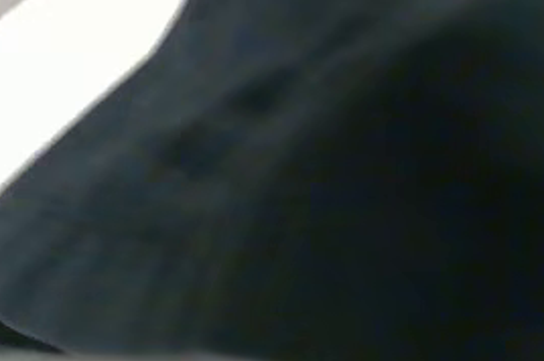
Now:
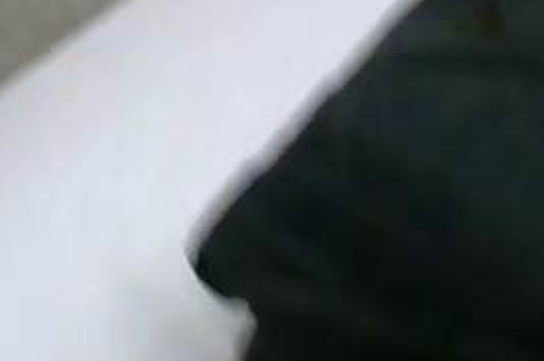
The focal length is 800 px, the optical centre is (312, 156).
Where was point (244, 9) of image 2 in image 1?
[43, 38]
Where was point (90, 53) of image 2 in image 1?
out of view
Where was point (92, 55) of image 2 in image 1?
out of view
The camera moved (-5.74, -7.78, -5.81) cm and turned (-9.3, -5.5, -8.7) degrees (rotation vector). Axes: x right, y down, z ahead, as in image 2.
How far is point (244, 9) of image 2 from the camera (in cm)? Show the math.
Match in image 1: (43, 38)
Lens distortion: small
With the camera's turn undone = (43, 38) rotated by (9.3, 5.5, 8.7) degrees = (148, -129)
Disparity in y = -129 - 9 = -138 px
Pixels from centre = -129 - 156 = -285 px
Depth = (focal length × move down - pixels from centre × move ahead) / disparity = (800 × (-7.78) - (-285) × (-5.81)) / (-138) = (-6224 - 1655.85) / (-138) = -7879.85 / (-138) = 57.1 cm
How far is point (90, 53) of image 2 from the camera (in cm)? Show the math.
Match in image 1: out of view, so can't triangulate
Depth ≈ 64.4 cm
